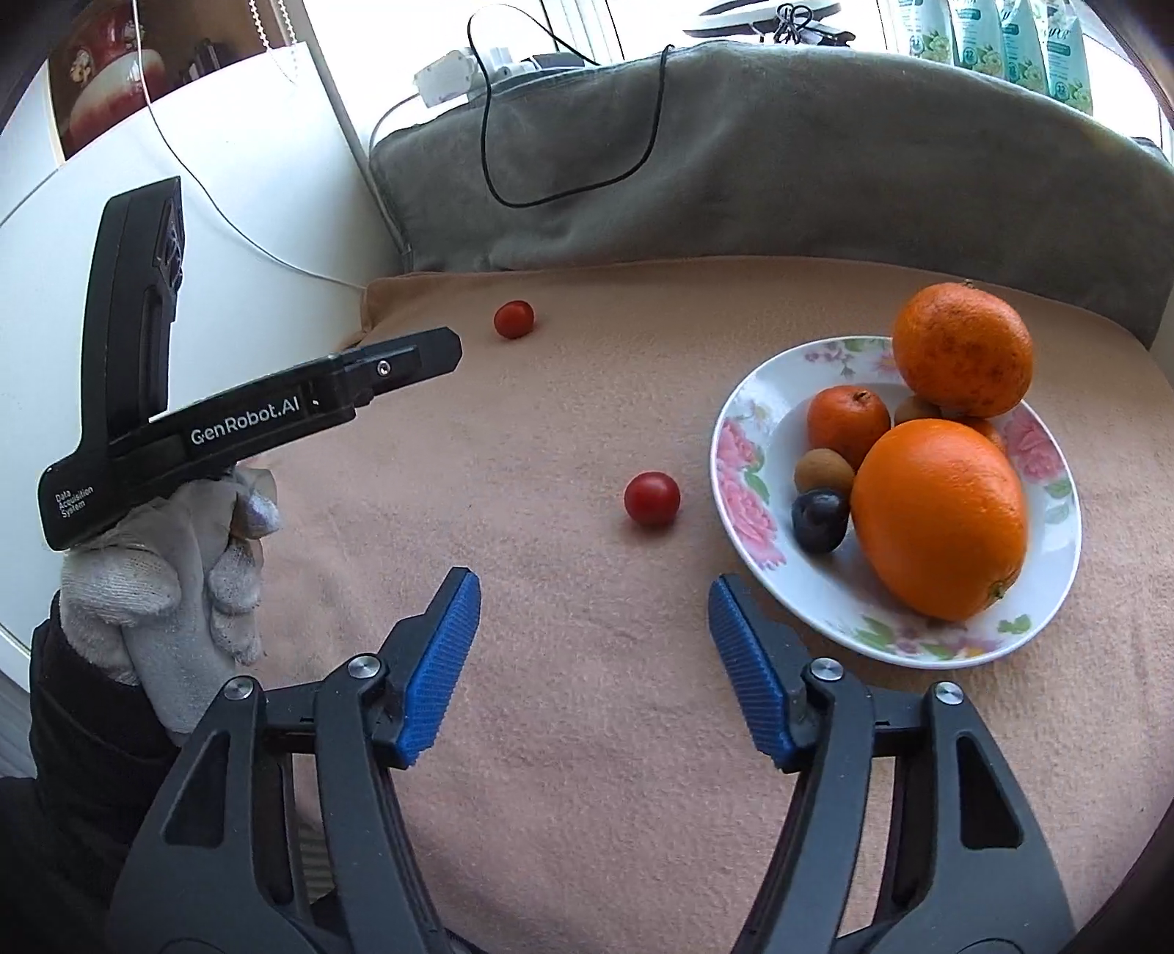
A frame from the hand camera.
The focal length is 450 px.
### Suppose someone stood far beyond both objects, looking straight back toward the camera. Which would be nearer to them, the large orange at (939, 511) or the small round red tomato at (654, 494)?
the small round red tomato

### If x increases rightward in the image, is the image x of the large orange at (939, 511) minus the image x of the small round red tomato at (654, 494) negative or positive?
positive

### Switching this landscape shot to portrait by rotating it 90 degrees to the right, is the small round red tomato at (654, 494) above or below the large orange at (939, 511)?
above

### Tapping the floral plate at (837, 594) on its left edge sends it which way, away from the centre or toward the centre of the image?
away from the centre

